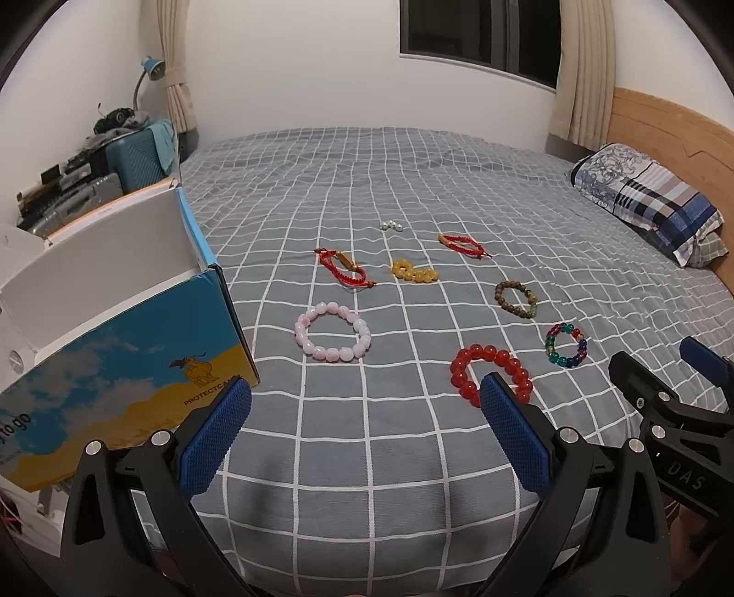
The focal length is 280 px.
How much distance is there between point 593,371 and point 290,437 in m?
0.292

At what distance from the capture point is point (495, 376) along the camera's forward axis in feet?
0.335

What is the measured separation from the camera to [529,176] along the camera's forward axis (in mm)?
849

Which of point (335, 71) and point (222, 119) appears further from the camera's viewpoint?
point (222, 119)

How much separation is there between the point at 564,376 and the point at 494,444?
0.111 m

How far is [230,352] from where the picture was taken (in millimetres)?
181

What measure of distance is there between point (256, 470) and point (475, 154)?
3.647 ft

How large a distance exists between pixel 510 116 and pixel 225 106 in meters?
1.329

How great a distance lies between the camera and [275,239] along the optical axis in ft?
1.308

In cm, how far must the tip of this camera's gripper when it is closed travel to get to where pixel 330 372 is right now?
10.6

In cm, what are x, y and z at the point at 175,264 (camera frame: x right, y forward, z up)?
(-25.8, 31.6, 5.1)

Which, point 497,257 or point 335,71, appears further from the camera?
point 335,71

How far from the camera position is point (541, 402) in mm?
193

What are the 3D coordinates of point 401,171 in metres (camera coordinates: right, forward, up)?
(0.105, 0.768, 0.384)

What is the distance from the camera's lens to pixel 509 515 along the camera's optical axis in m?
0.127

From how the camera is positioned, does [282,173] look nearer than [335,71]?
Yes

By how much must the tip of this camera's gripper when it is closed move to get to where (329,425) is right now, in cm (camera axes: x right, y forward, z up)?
(-2.6, 5.7, -5.3)

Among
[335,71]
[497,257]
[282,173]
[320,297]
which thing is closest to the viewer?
[320,297]

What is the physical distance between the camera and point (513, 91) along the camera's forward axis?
902mm

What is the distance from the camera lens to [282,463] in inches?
6.36

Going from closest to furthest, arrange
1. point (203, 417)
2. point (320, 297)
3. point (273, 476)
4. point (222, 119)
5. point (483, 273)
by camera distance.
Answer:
point (203, 417), point (273, 476), point (320, 297), point (483, 273), point (222, 119)

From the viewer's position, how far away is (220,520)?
4.92 inches

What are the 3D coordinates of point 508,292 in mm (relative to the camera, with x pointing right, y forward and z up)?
(177, 320, 12)

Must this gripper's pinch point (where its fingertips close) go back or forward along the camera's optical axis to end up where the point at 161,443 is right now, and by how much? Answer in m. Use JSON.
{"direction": "back", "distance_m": 0.072}

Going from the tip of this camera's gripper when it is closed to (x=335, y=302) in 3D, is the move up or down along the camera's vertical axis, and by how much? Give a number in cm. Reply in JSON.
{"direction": "up", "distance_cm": 3.5}

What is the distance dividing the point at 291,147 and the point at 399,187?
546mm

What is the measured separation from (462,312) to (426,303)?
0.040 m
